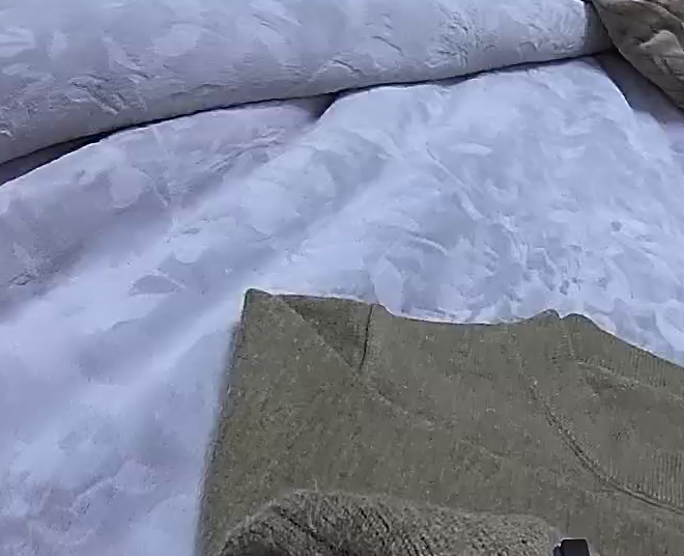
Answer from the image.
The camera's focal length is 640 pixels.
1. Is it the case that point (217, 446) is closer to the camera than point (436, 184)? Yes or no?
yes
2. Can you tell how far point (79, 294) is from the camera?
0.294 m
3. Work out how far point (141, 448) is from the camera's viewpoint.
0.245 m
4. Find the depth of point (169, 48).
0.352 m
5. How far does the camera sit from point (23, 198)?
0.303 m
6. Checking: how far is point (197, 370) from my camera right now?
0.276 m
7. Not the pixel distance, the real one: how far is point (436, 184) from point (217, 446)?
0.217 m
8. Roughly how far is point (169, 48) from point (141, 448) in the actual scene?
0.227 m
